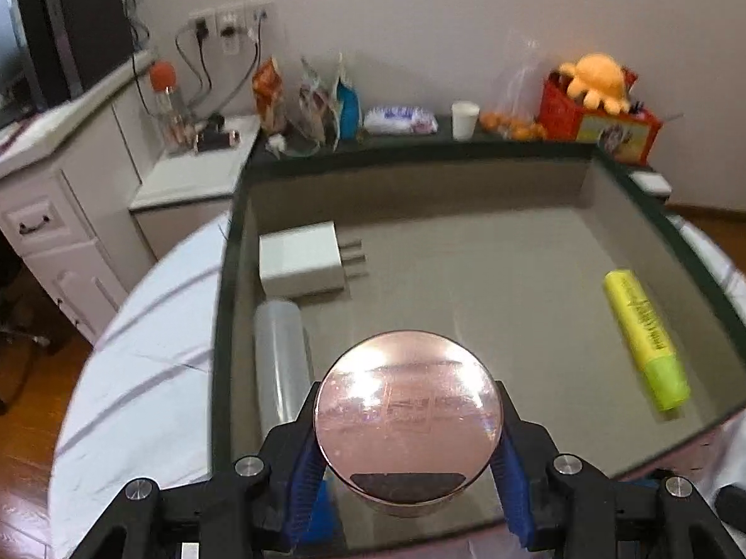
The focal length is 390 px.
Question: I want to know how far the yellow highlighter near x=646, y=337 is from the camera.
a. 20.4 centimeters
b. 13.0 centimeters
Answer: a.

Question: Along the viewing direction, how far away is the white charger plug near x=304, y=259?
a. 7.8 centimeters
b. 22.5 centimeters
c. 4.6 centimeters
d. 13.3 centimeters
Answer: b.

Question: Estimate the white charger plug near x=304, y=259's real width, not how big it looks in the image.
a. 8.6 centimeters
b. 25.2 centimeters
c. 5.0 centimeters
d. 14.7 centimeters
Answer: c.

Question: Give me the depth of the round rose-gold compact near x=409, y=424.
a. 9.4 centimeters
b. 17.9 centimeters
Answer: a.

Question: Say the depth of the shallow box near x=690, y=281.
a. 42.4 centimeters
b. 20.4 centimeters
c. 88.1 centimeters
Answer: b.

